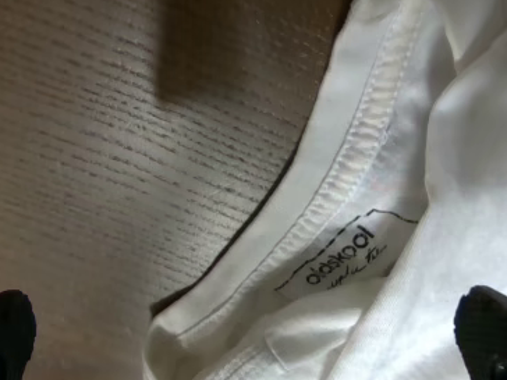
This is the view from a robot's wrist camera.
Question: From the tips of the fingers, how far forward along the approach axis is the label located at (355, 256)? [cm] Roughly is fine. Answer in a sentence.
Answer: For the fingertips to be even with the label located at (355, 256), the arm must advance 5 cm.

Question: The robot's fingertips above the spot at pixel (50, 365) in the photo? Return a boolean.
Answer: True.

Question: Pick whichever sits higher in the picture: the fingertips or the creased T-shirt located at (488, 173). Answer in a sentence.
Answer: The creased T-shirt located at (488, 173) is higher in the picture.

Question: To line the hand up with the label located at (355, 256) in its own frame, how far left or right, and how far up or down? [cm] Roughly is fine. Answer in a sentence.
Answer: Move the gripper 4 cm to the right and 3 cm down.

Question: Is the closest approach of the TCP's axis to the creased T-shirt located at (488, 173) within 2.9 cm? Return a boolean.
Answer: False

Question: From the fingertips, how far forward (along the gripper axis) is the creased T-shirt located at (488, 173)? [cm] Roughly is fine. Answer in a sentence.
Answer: Along where the gripper points, the separation between its tips and the creased T-shirt located at (488, 173) is 3 cm.

